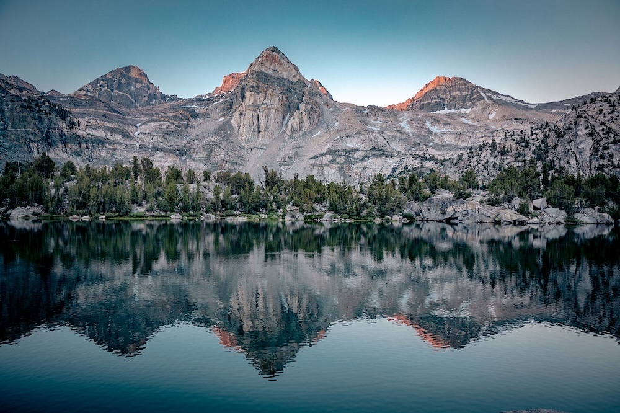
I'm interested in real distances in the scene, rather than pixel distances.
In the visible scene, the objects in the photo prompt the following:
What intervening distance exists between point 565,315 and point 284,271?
81.1 ft

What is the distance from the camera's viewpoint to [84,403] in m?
15.1

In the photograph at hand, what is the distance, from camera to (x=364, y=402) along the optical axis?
15492 millimetres

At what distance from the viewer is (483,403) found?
1545cm

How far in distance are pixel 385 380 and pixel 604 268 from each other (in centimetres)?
3930

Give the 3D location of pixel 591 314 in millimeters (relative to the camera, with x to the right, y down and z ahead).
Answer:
(19173, 7319, 28234)

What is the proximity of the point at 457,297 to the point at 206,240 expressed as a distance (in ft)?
159

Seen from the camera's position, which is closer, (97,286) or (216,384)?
(216,384)

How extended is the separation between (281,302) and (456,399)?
1633 cm

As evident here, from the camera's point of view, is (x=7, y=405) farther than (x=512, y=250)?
No

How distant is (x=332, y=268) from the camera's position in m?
45.1

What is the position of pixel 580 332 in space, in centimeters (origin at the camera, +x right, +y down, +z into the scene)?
(1584, 738, 2428)

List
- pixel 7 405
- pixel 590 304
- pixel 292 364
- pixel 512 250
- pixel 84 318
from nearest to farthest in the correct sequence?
pixel 7 405, pixel 292 364, pixel 84 318, pixel 590 304, pixel 512 250

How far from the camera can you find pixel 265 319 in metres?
26.1

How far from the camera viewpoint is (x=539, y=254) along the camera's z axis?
2219 inches

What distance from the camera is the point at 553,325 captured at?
84.0ft

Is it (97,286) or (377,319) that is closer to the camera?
(377,319)

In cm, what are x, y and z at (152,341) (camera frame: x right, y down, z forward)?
(-834, 715, 2202)

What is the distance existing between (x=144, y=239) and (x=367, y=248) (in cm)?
3715

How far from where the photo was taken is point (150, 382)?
1702cm

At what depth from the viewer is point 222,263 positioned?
46750 mm

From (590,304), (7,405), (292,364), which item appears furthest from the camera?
(590,304)

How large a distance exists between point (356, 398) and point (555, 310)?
2040 cm
